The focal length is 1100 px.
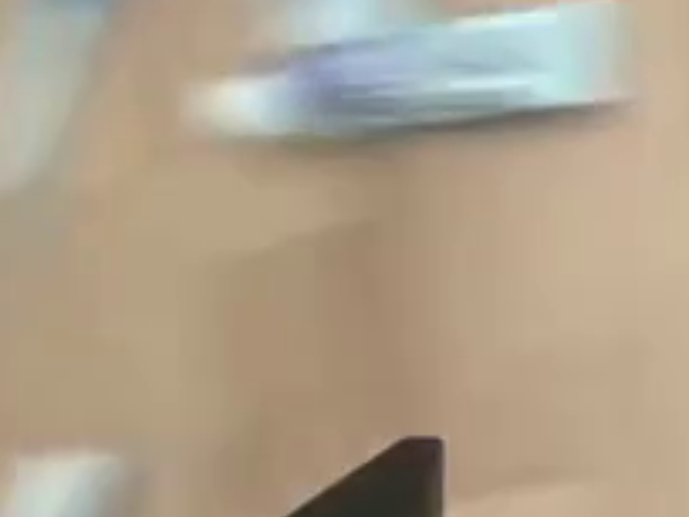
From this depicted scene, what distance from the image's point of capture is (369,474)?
0.096 metres

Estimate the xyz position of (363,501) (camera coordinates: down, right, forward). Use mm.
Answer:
(19, 2, 88)

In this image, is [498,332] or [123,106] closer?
[498,332]

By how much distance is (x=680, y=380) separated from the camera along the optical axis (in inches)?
9.31

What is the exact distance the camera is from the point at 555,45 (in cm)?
27.1

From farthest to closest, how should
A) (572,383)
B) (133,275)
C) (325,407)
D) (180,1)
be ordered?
(180,1), (133,275), (325,407), (572,383)

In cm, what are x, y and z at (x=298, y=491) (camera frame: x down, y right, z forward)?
(5.7, -1.0, 27.2)

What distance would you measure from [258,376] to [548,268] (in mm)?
80

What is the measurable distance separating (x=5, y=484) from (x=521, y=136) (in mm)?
166

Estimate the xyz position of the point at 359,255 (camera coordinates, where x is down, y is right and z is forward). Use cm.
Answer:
(-0.1, 0.5, 28.4)

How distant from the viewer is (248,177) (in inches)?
12.11

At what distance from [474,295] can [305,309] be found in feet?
0.150

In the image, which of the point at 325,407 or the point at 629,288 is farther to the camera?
the point at 325,407

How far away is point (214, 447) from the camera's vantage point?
0.286 m

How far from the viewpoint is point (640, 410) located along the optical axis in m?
0.239

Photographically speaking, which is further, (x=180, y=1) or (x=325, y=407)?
(x=180, y=1)

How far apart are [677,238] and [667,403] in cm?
3.9

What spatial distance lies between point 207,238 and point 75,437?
6.3cm

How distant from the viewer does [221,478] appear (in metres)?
0.282

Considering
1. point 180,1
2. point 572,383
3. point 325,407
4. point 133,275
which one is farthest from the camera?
point 180,1

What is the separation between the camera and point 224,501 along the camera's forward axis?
11.02 inches

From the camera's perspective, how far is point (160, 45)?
33.7 centimetres

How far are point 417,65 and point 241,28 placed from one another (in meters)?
0.069
